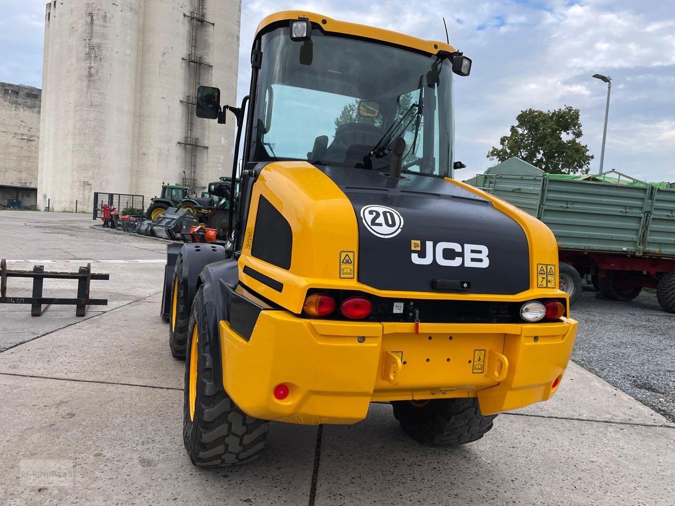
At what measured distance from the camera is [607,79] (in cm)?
1867

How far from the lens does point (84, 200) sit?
4188 cm

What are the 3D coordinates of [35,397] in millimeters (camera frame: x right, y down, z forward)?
(-2254, 1081, 3816)

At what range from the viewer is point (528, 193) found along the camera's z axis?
10281 millimetres

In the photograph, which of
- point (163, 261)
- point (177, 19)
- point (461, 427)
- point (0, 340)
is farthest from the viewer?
point (177, 19)

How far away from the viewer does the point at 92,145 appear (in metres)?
40.4

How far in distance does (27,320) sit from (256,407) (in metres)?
5.10

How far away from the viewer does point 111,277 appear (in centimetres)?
1018

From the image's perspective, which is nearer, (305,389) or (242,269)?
(305,389)

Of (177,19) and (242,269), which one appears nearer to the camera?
(242,269)

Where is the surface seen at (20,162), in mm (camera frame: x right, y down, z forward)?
(-39831, -11357, 64188)

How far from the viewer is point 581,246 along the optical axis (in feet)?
32.7

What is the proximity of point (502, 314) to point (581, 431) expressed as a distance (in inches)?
82.2

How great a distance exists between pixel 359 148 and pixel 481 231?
0.99 metres

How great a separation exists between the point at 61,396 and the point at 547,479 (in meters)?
3.49

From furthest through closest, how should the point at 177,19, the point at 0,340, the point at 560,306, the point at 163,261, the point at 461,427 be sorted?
the point at 177,19 → the point at 163,261 → the point at 0,340 → the point at 461,427 → the point at 560,306

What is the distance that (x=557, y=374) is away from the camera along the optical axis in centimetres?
273

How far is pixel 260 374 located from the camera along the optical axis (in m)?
2.28

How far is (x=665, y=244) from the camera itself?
1004 centimetres

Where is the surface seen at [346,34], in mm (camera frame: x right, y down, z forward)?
(59, -1387, 3244)

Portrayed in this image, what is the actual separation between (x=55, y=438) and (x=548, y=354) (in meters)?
2.99

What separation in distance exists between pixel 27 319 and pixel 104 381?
2.69 metres

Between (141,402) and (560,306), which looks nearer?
(560,306)
